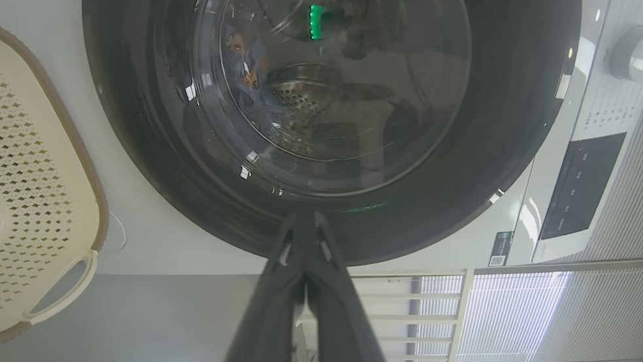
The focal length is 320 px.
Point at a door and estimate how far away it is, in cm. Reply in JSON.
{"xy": [144, 100], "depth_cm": 32.6}
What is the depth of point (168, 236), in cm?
46.3
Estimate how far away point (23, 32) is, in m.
0.33
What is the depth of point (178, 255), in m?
0.48
